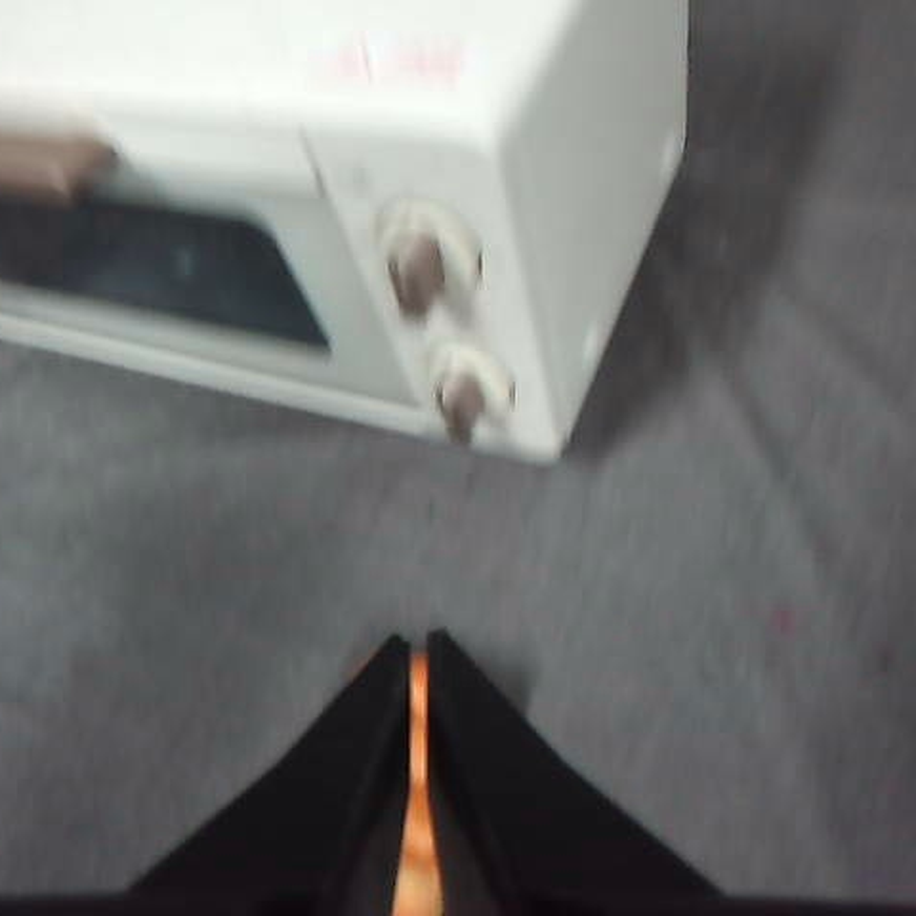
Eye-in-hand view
Aligning the claw with the beige bar handle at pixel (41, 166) in the gripper's own frame takes thirteen centimetres to the left and six centimetres up.
Depth-wise, along the approach, the beige bar handle lies in front of the fingers by twenty centimetres.
